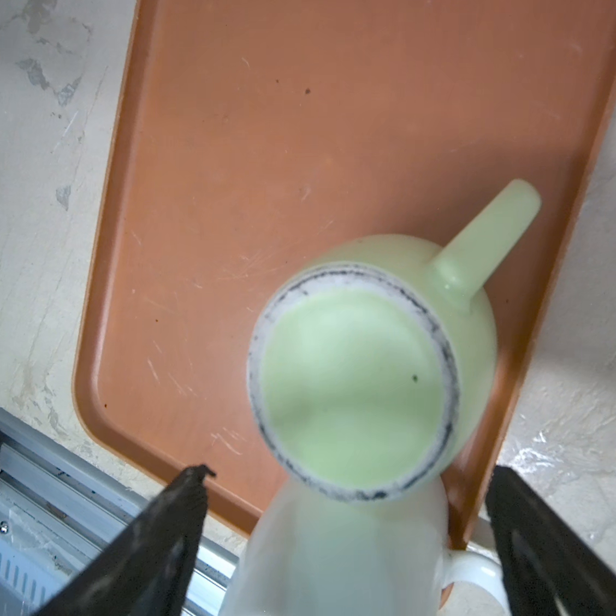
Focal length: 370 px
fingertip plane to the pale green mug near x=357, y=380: 1.0cm
